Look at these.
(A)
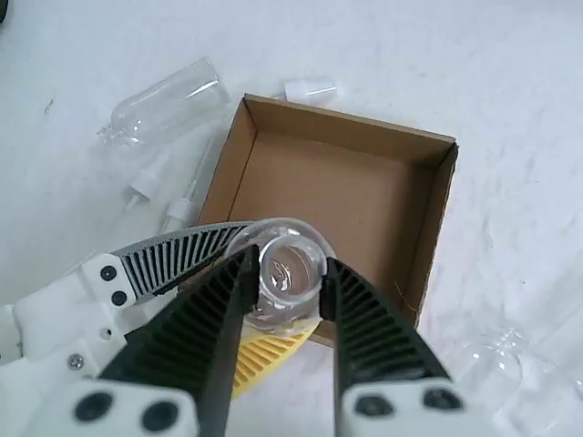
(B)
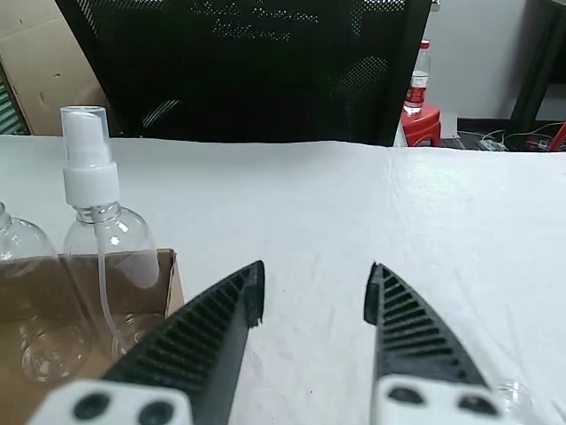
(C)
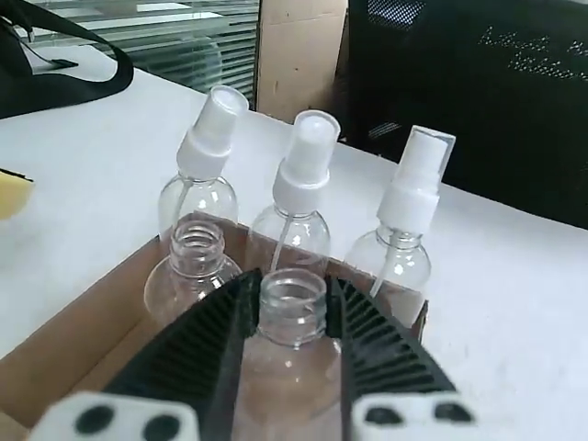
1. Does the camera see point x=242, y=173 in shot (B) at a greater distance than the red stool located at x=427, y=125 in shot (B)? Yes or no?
no
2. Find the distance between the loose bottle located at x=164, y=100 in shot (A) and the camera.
36.6 cm
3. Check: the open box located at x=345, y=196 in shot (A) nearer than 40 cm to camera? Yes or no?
yes
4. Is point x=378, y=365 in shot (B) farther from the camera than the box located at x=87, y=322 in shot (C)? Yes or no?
no
